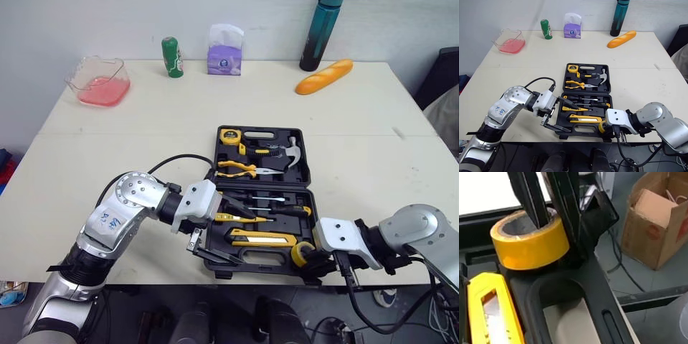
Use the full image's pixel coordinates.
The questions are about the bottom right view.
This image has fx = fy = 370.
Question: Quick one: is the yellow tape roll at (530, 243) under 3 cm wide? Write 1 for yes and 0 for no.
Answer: 0

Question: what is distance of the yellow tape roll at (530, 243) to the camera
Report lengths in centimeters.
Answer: Close to 21.5 cm.

